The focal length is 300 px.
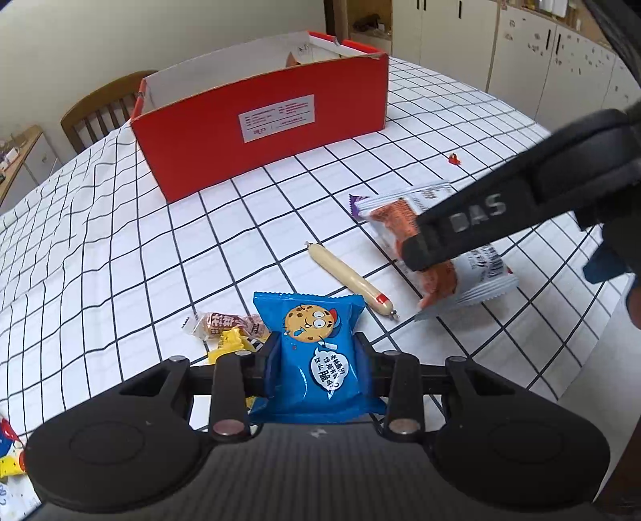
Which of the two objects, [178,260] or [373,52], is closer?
[178,260]

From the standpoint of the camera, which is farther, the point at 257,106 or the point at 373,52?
the point at 373,52

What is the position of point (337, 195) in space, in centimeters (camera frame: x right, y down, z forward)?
(2.0, -6.7, 27.4)

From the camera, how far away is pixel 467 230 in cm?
8.0

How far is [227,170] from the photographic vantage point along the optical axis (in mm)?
296

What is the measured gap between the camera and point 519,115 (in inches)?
15.11

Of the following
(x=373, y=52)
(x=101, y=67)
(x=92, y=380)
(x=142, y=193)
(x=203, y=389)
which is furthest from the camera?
(x=101, y=67)

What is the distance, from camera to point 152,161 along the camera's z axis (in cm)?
24.4

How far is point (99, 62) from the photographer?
65.8cm

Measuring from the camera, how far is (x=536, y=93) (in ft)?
4.083

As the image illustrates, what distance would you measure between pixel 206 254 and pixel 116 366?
0.400 feet

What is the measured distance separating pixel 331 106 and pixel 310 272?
18.7cm

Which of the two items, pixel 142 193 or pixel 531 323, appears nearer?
pixel 531 323

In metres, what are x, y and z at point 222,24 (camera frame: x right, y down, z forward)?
(-0.359, -0.931, 0.823)

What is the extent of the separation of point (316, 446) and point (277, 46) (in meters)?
0.502

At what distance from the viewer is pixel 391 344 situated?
186 millimetres

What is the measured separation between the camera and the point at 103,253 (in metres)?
0.257

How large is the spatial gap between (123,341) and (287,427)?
0.665 feet

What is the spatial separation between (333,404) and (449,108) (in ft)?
1.481

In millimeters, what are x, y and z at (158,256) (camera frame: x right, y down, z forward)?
(-145, -10, 248)

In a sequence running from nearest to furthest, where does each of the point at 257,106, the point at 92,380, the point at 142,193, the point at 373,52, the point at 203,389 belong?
the point at 203,389 < the point at 92,380 < the point at 257,106 < the point at 373,52 < the point at 142,193

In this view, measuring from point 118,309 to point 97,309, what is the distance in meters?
0.027

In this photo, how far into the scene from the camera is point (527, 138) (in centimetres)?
33.7
